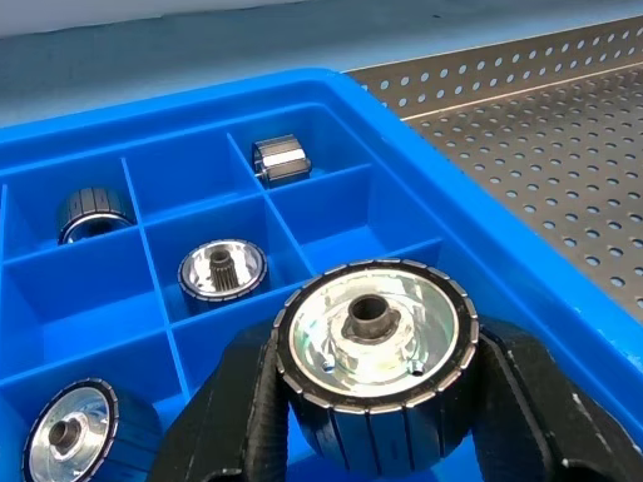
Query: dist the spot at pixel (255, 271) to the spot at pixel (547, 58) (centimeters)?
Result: Somewhere around 39.3 cm.
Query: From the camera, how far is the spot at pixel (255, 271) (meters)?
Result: Approximately 0.188 m.
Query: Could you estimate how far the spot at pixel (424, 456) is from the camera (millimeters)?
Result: The camera is 84 mm from the spot at pixel (424, 456).
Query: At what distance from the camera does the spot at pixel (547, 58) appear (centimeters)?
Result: The spot at pixel (547, 58) sits about 45.1 cm away.
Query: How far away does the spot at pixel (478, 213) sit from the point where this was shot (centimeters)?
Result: 16.8 cm or so.
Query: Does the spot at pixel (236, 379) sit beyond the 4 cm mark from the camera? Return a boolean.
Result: true
